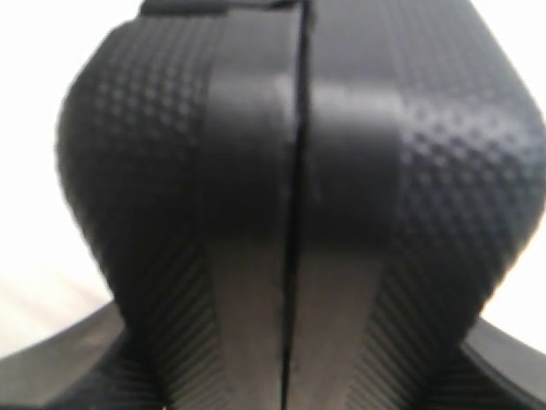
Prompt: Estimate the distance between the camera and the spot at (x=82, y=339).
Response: Approximately 7.3 centimetres.

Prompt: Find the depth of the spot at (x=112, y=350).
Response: Approximately 6.9 centimetres.

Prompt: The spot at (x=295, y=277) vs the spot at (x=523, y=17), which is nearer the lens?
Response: The spot at (x=295, y=277).

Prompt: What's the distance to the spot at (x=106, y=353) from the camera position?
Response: Approximately 6.7 centimetres.

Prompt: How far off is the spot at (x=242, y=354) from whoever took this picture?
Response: Approximately 6.9 centimetres.

